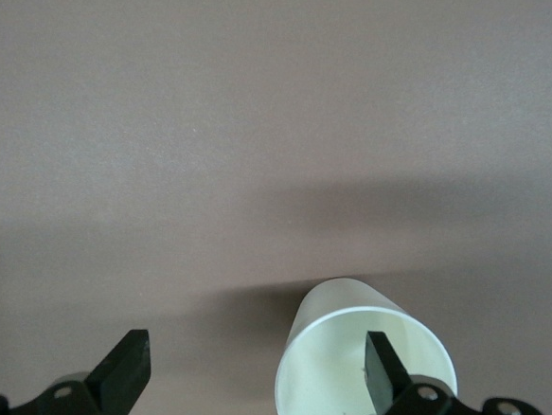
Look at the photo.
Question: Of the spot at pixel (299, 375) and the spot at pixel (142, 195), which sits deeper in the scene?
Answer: the spot at pixel (142, 195)

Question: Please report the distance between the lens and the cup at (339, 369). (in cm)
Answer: 22.8 cm

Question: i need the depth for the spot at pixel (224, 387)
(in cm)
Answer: 24.1 cm

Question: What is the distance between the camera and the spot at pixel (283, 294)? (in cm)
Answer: 23.6 cm

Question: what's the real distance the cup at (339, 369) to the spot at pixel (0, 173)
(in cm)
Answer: 24.7 cm

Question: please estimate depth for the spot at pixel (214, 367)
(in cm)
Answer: 24.0 cm

